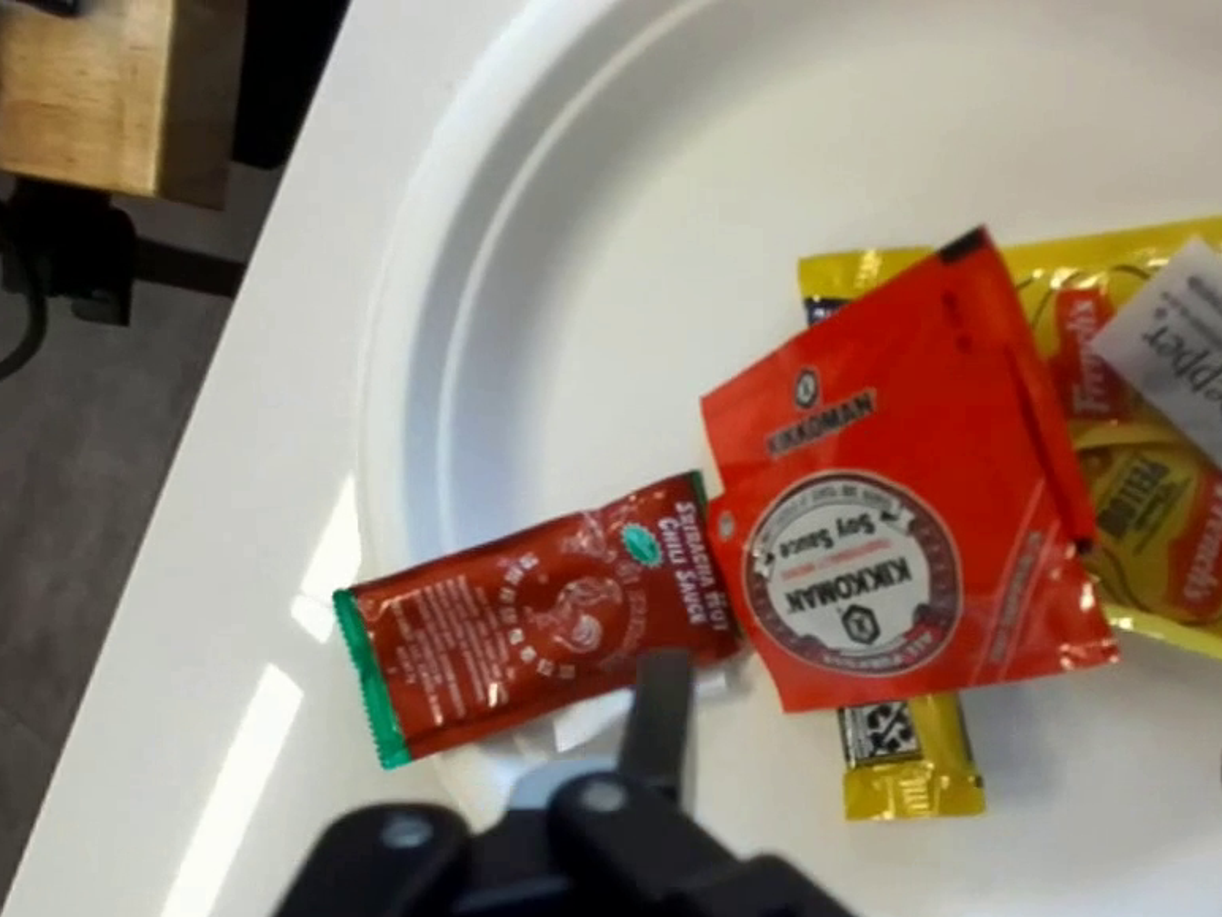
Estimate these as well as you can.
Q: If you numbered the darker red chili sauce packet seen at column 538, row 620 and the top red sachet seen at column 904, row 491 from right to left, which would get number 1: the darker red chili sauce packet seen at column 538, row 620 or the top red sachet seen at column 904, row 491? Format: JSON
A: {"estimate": "the top red sachet"}
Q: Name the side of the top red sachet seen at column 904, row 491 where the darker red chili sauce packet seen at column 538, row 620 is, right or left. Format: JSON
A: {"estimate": "left"}
